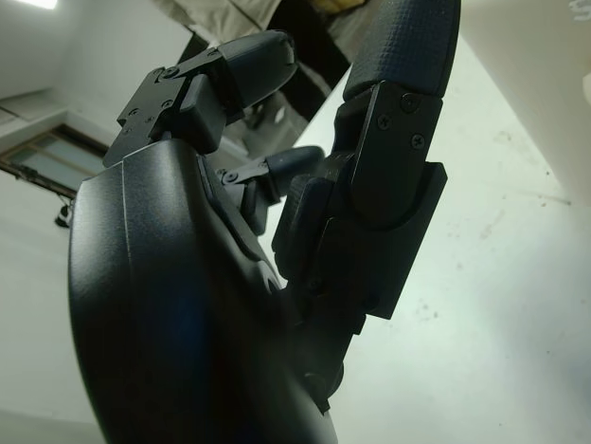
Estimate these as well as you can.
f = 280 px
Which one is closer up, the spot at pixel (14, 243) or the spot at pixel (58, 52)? spot at pixel (14, 243)
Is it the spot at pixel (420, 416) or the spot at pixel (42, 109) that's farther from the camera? spot at pixel (42, 109)
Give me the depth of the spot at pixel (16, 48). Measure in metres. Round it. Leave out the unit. 1.6
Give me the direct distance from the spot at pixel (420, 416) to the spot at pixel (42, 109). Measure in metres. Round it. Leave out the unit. 2.9
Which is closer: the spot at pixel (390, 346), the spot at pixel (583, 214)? spot at pixel (583, 214)
